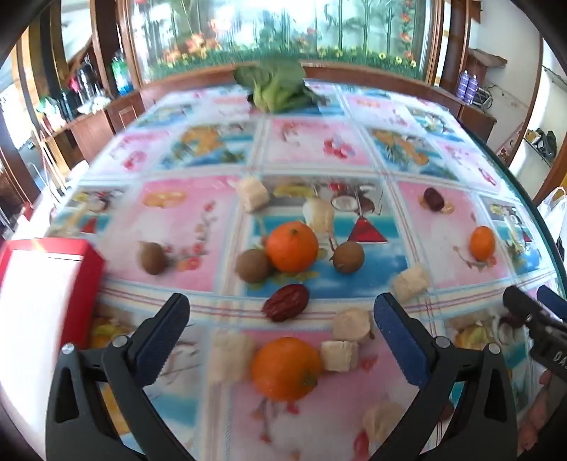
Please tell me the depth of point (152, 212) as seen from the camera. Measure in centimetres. Approx. 18.8 cm.
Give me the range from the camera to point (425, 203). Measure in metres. Approx. 0.189 m.
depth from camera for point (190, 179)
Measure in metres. Approx. 0.215 m.
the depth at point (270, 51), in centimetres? Approx. 86.4 cm.
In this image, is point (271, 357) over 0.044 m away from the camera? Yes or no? Yes.
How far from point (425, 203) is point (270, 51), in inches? Approx. 46.2 in.
